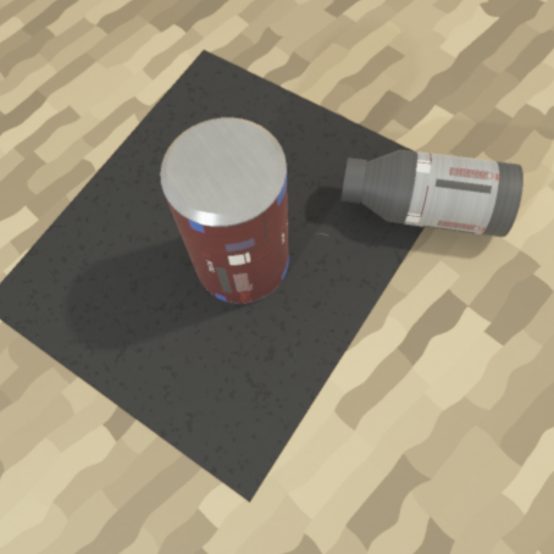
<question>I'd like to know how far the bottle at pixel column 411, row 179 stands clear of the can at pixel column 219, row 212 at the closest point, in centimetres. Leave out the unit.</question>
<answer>4.6</answer>
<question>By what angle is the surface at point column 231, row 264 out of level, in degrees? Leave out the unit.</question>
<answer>90</answer>
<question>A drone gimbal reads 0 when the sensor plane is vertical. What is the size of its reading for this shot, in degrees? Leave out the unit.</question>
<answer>67</answer>
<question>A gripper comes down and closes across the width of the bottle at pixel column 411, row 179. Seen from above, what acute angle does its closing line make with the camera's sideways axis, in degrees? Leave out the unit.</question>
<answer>76</answer>
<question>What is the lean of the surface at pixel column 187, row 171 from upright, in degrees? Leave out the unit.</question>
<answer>90</answer>
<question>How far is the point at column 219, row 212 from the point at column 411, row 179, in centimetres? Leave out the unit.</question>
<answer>15.0</answer>
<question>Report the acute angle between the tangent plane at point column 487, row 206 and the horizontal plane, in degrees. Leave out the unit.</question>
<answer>45</answer>
